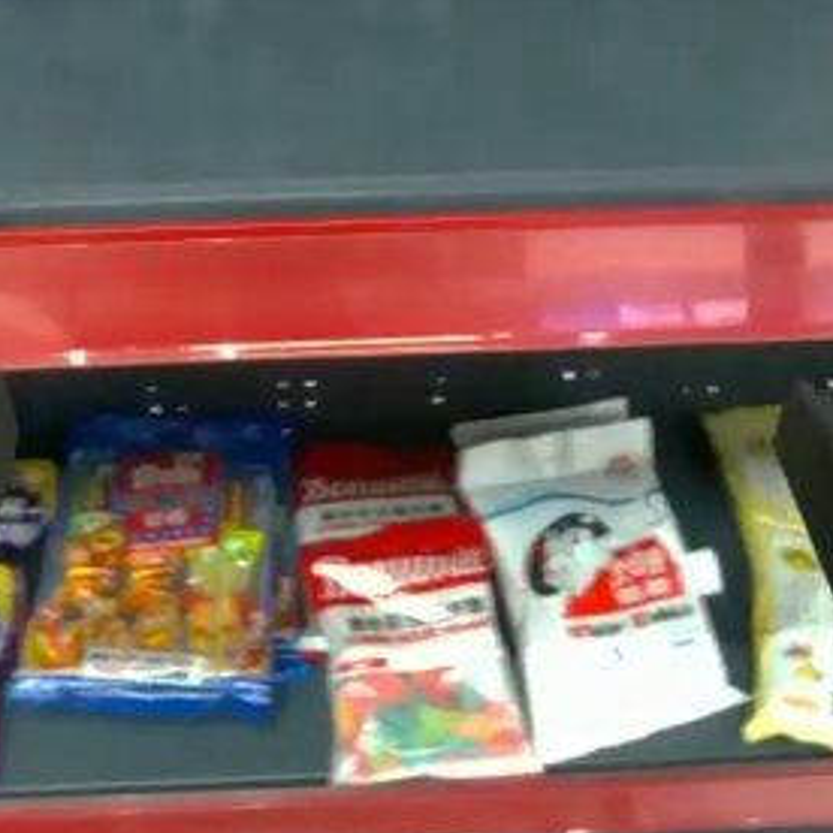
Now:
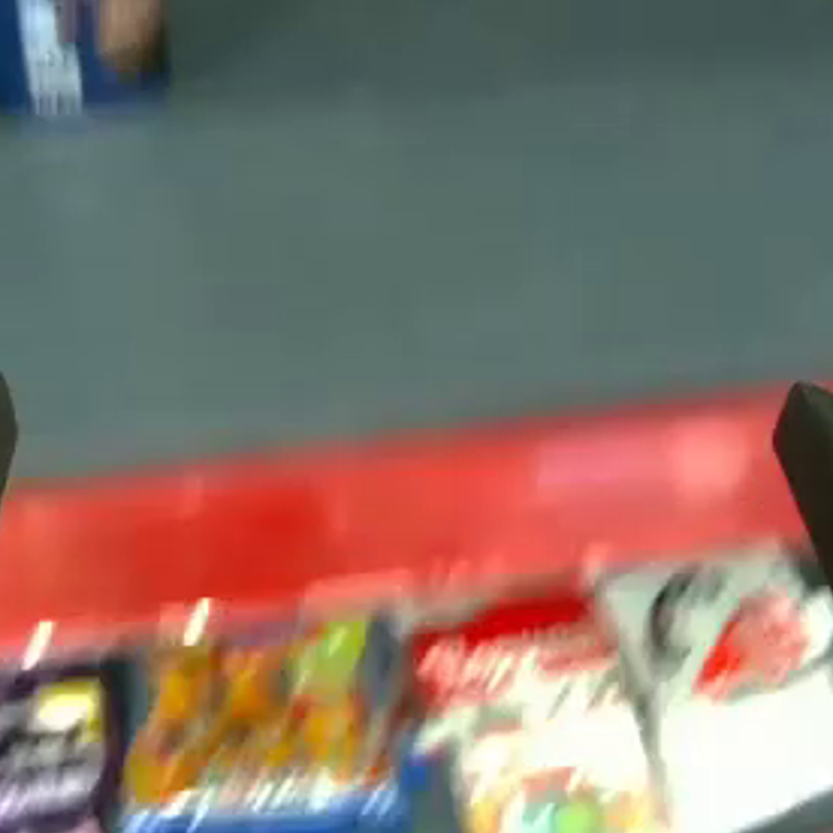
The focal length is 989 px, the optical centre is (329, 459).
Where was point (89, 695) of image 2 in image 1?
[5, 576]
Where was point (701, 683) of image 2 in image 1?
[571, 618]
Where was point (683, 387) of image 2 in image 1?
[352, 196]
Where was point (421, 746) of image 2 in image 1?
[299, 642]
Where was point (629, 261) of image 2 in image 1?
[358, 111]
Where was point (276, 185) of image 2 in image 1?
[87, 46]
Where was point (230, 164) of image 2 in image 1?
[57, 30]
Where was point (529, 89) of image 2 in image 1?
out of view
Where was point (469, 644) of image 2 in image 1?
[357, 559]
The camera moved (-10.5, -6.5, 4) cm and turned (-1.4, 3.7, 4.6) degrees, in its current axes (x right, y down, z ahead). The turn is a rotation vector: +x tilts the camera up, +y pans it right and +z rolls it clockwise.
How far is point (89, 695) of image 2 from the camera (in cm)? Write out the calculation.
In image 1: (5, 576)
Lens distortion: small
Corrected for the turn = (5, 576) rotated by (1.4, -3.7, -4.6) degrees = (-56, 583)
Parallax in x = -56 - 89 = -145 px
Pixels from centre = -56 - 329 = -385 px
Depth = (focal length · move right - pixels from centre · move ahead) / parallax = (989 · (-10.5) - (-385) · 4) / (-145) = (-10384.5 - (-1540)) / (-145) = -8844.5 / (-145) = 61.0 cm
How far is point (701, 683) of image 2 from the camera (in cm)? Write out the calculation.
In image 1: (571, 618)
Lens distortion: small
Corrected for the turn = (571, 618) rotated by (1.4, -3.7, -4.6) degrees = (514, 574)
Parallax in x = 514 - 701 = -187 px
Pixels from centre = 514 - 329 = 185 px
Depth = (focal length · move right - pixels from centre · move ahead) / parallax = (989 · (-10.5) - 185 · 4) / (-187) = (-10384.5 - 740) / (-187) = -11124.5 / (-187) = 59.5 cm
